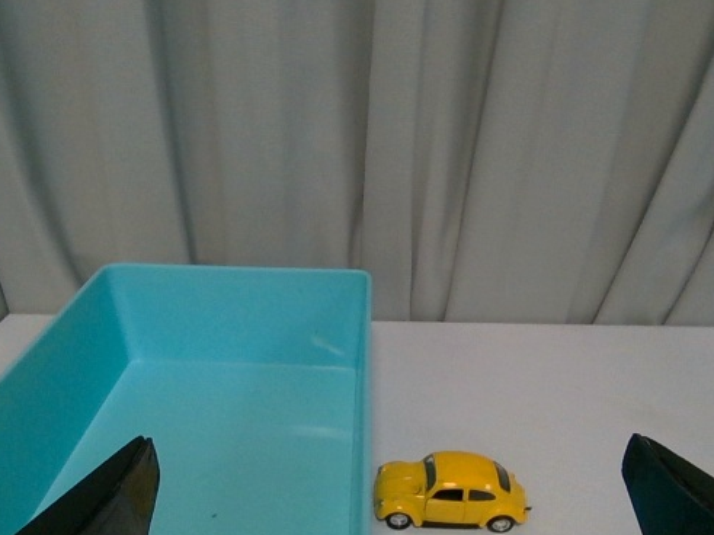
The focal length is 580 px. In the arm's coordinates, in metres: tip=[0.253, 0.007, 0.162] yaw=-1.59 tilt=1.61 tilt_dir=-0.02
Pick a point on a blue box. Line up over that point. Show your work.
Blue box: at (230, 271)
Going straight down, the gripper lands: below the picture
Gap right in the picture ≈ -0.091 m
Gap up in the picture ≈ 0.394 m
Picture right, in the arm's axes = (cos(yaw), sin(yaw)) = (cos(-1.59), sin(-1.59)) = (-0.019, -1.000)
Picture up, in the arm's axes = (-sin(yaw), cos(yaw)) = (1.000, -0.019)
Move = gap right × picture right + gap up × picture up = -0.091 × (-0.019, -1.000) + 0.394 × (1.000, -0.019) = (0.396, 0.084) m
Target = tip + move = (0.253, 0.007) + (0.396, 0.084) = (0.649, 0.091) m
Length of the move = √(0.396² + 0.084²) = 0.405 m
Lined up to begin with (within 0.02 m)? 0.405 ≥ 0.02, so no
